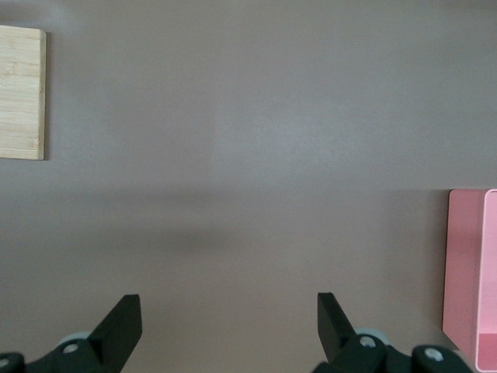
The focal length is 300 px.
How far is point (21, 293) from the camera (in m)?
0.59
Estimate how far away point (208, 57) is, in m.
0.56
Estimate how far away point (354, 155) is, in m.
0.58
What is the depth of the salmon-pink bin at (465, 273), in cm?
53.4
